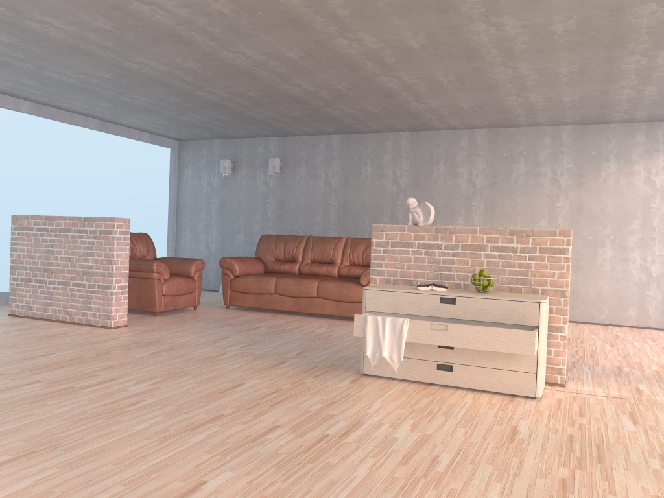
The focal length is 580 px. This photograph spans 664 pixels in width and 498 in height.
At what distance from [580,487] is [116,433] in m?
2.01

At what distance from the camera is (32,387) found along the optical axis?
336cm

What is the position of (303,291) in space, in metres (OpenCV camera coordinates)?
(-0.34, 0.50, 6.74)

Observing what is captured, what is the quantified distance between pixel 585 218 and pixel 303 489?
20.0 ft

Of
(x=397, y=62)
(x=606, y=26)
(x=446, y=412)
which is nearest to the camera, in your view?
(x=446, y=412)

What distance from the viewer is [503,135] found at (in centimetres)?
753

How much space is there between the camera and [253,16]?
4.03 m

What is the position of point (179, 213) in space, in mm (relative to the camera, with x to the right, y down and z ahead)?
(-2556, -602, 9625)

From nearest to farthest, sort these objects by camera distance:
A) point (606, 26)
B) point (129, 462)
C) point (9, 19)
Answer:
point (129, 462), point (606, 26), point (9, 19)

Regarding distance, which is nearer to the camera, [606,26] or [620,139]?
[606,26]

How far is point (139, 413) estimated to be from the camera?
9.70 ft

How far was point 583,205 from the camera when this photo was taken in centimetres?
715

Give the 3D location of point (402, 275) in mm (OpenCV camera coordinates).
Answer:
(526, 201, 4299)

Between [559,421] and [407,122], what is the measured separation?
16.6 ft

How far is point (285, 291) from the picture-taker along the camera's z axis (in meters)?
6.83

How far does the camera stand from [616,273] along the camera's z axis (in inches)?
276

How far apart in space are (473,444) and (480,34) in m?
2.94

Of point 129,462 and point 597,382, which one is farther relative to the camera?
point 597,382

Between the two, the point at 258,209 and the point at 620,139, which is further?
the point at 258,209

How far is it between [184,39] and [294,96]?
188 cm

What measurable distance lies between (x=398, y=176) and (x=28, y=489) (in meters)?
6.66

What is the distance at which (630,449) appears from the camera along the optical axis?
2.70m

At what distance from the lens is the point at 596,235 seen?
23.3 ft
